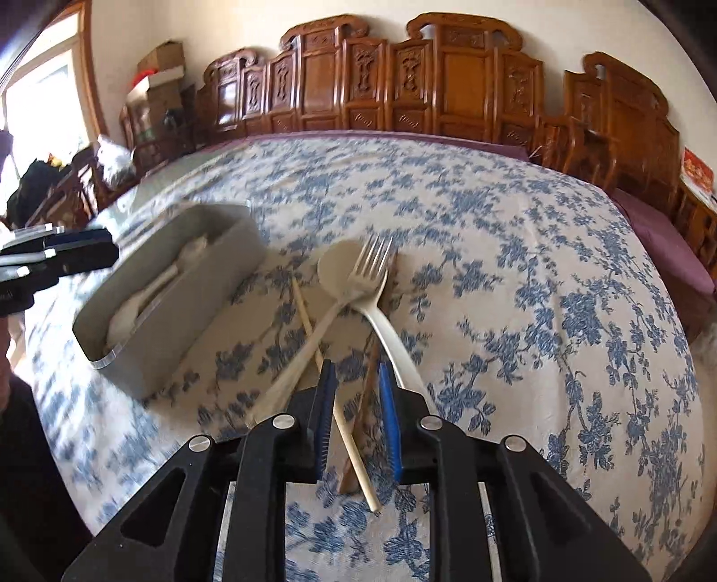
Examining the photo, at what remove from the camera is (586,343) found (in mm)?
169

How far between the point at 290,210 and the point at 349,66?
1193mm

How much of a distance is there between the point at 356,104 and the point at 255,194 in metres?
1.041

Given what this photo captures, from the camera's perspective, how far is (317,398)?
0.294 ft

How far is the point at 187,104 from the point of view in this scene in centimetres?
134.9

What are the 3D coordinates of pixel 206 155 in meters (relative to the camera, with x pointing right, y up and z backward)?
(-0.505, 0.495, -0.730)

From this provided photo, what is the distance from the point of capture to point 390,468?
0.132 meters

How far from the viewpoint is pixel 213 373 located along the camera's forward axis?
0.181 metres

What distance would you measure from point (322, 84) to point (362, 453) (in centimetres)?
151.2

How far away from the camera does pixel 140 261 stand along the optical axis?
0.232 meters

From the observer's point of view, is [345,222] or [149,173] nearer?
[345,222]

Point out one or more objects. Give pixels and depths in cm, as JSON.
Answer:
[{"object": "light chopstick", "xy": [365, 479], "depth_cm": 12.4}, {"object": "brown chopstick", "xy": [365, 399], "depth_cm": 16.4}, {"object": "pale fork", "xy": [372, 269], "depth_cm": 22.1}, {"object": "white spoon", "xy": [341, 269], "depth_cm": 22.0}, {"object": "tablecloth", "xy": [538, 269], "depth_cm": 23.1}, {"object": "tray", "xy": [193, 314], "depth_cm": 19.5}]

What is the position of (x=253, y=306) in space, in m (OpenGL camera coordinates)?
(-0.089, -0.003, -0.226)

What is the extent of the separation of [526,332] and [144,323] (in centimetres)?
28.1

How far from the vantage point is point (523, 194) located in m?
0.348

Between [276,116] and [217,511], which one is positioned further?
[276,116]

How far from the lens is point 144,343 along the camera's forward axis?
0.152 m
